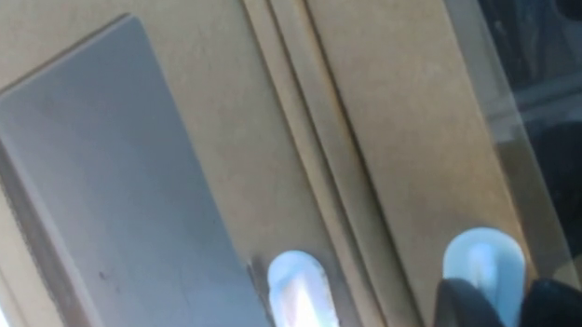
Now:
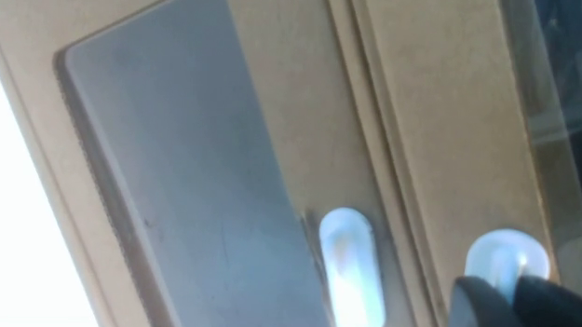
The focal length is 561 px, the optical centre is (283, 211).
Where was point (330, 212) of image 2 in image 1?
[277, 257]
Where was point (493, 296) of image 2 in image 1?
on the gripper
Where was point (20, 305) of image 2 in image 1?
out of view
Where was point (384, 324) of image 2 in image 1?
out of view
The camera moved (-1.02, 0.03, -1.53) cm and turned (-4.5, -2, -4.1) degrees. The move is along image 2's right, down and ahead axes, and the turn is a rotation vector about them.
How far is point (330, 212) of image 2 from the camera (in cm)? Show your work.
Same point in image 1: (277, 257)
Lens distortion: small
With the camera's turn undone = (277, 257) rotated by (4.5, 2, 4.1) degrees = (295, 213)
Disparity in x = 295 - 330 = -35 px
Pixels from centre = 295 - 283 = 12 px
Depth = (focal length × move right - pixels from centre × move ahead) / disparity = (561 × (-1.02) - 12 × (-1.53)) / (-35) = (-572.22 - (-18.36)) / (-35) = -553.86 / (-35) = 15.8 cm
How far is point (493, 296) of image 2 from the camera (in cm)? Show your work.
Same point in image 1: it moves with the camera, so can't triangulate
Estimated depth ≈ 10.3 cm
